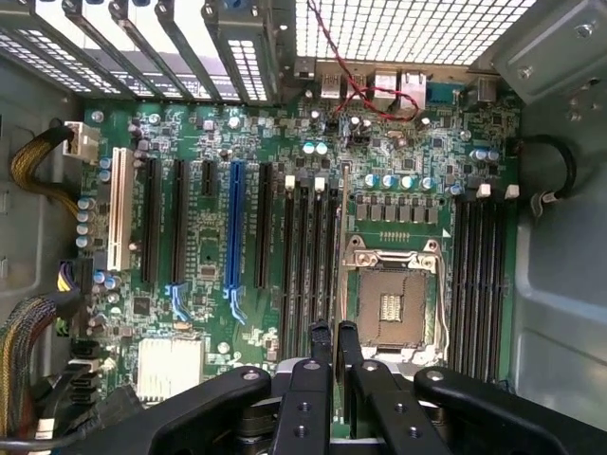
> What is the distance between the camera and the surface at <262, 137>?
Somewhere near 10.8 inches.
> Which object, the surface at <41, 344> or the surface at <549, 88>, has more distance to the camera?
The surface at <41, 344>, I'd say.
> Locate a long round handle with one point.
This image doesn't seem to have a long round handle in it.
> Point to a socket, then give the depth in inches.
<392, 304>, 10.7 inches
